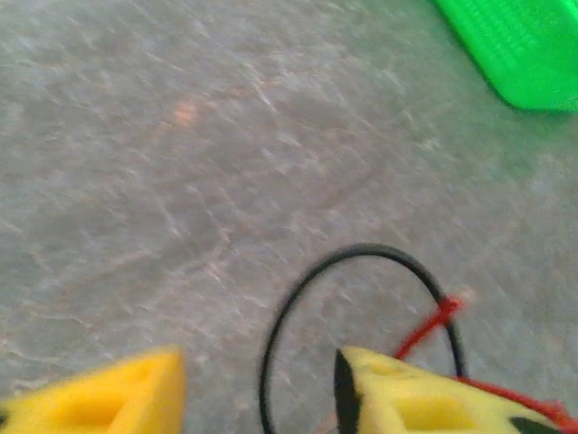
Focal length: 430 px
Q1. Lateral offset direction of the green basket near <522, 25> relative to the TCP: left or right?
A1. right

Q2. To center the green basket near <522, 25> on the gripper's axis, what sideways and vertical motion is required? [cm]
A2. 24.3 right; 5.5 up

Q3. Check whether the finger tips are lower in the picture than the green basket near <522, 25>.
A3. yes

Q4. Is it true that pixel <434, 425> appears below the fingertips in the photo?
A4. yes

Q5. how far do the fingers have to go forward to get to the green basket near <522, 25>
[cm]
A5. 36.8

